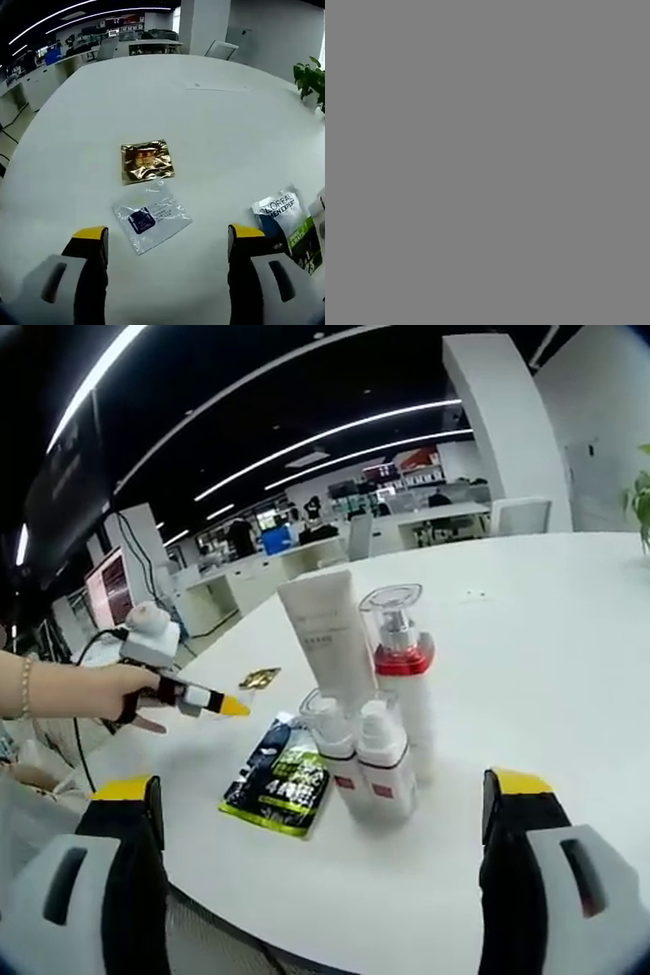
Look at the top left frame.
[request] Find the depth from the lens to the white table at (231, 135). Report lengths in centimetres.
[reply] 22.8 centimetres
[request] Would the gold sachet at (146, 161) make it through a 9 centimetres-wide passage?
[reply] yes
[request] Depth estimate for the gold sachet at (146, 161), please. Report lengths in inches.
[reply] 7.3 inches
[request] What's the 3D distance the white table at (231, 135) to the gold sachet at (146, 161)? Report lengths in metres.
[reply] 0.153 metres
